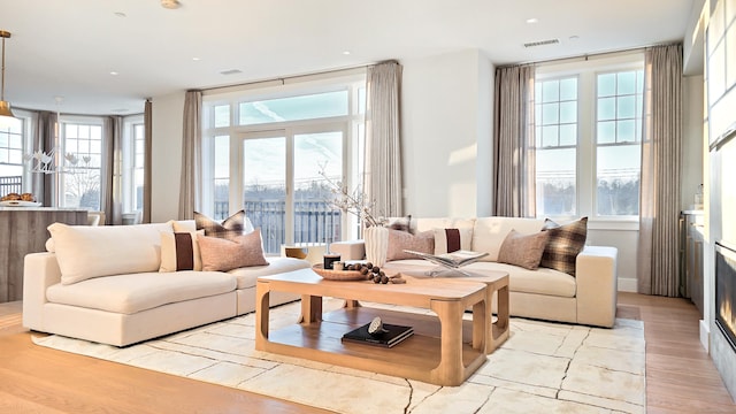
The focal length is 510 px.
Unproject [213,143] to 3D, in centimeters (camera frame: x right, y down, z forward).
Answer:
(-235, -97, 770)

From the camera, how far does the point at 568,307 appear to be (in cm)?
383

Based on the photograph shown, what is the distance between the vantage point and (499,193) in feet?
19.8

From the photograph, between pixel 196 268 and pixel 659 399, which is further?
pixel 196 268

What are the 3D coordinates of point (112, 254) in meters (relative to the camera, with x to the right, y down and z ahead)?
(-1.84, 0.34, 3.64)

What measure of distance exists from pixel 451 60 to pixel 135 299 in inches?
163

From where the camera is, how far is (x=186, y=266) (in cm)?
396

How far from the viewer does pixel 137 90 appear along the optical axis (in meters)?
7.52

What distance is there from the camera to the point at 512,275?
404 centimetres

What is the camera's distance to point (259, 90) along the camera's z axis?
23.2ft

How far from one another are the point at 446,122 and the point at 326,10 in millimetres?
1921

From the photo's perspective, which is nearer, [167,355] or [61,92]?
[167,355]

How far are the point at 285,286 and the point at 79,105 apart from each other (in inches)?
295

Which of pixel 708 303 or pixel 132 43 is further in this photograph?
pixel 132 43

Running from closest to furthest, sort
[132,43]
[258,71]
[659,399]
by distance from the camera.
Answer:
1. [659,399]
2. [132,43]
3. [258,71]

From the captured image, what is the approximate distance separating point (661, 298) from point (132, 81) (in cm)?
701

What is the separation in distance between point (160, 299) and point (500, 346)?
2.20 metres

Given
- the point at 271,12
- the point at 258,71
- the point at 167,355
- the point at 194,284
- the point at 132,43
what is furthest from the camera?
the point at 258,71

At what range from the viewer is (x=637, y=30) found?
4.91m

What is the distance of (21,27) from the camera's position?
16.0 ft

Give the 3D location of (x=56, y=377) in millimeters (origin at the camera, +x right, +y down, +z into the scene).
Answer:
(-1612, 885, 2627)

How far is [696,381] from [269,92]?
592 centimetres

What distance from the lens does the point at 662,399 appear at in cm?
238
